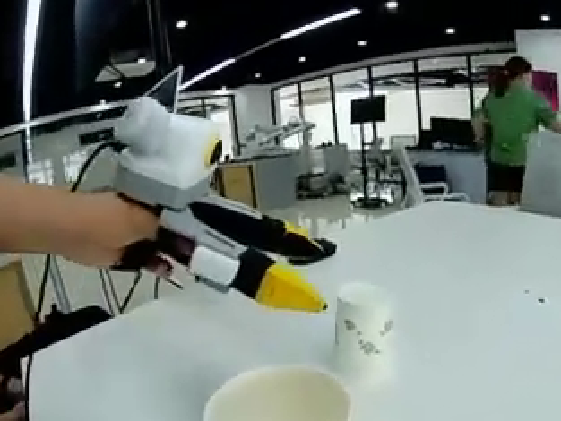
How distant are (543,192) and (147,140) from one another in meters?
1.529

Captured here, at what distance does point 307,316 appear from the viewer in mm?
489

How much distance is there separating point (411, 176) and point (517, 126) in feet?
2.533

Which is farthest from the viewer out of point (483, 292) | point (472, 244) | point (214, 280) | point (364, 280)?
point (472, 244)

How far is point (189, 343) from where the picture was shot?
0.455m

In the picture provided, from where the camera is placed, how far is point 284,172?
17.588ft

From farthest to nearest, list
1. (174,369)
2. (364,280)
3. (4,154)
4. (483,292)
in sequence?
(4,154), (364,280), (483,292), (174,369)

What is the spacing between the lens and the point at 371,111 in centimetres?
439.9

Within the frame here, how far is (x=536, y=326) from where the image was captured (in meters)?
0.371

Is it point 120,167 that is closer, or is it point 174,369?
point 120,167

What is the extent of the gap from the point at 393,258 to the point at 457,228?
27.1cm

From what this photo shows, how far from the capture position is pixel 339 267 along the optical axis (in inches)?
25.94

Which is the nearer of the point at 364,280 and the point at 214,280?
the point at 214,280

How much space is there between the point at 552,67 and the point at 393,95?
243.0cm

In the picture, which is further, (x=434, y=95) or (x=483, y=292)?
(x=434, y=95)

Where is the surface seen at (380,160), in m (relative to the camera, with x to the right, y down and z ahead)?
(1.372, -0.726, 5.134)

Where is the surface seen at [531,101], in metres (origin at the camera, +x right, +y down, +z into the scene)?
(1.504, -0.759, 1.913)

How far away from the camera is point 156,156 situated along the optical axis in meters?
0.263

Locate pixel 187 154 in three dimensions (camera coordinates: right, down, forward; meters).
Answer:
(-0.067, -0.042, 0.270)

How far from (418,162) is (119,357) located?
14.055ft

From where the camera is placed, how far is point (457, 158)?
13.019 feet

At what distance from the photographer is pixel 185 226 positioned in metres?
0.268

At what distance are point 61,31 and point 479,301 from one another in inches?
180.90
